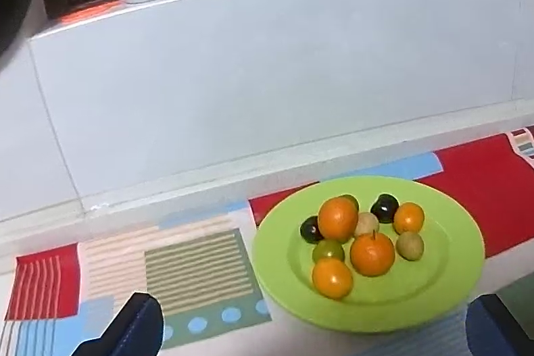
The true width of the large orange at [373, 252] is 3.8 cm.
